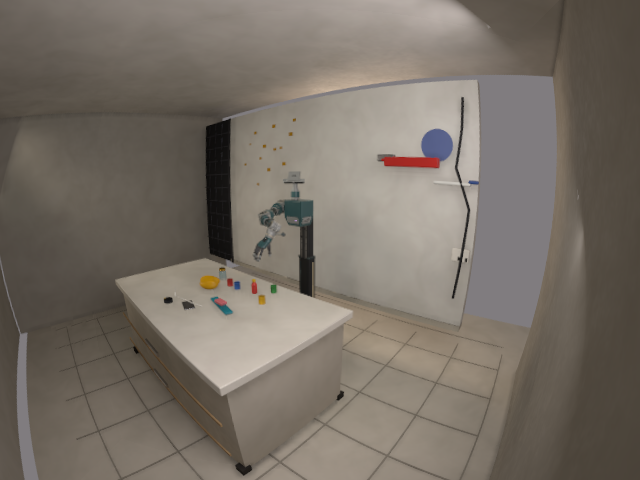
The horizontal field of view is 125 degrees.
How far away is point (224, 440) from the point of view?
140.3 centimetres

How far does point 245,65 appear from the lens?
207.9cm

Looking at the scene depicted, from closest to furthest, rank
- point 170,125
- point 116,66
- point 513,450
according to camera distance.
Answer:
point 513,450 < point 116,66 < point 170,125

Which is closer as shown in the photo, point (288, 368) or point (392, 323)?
point (288, 368)

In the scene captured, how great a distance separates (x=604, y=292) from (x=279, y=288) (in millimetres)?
2079

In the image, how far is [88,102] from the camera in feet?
7.378

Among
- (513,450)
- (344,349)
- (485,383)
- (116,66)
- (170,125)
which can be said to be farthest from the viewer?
(170,125)

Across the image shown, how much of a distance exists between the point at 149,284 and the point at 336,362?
1.678 meters

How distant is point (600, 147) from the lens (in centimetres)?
63.4

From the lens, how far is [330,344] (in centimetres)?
182.4

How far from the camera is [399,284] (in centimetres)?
248.7

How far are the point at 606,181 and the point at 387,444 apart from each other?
6.138ft

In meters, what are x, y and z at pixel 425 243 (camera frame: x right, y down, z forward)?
(0.855, 0.028, 2.278)

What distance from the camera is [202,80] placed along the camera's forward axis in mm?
2336

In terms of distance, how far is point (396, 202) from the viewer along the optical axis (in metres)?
2.382

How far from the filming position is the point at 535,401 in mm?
973

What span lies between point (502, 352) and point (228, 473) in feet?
8.864

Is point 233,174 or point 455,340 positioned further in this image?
point 233,174

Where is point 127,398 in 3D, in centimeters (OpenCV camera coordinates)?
(-155.6, 128.1, 177.3)

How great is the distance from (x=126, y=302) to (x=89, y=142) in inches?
83.45

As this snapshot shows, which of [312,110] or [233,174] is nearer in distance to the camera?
[312,110]

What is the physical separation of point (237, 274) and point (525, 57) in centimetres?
293.3

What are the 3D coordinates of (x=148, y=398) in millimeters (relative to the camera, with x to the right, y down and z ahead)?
(-1374, 1269, 1834)
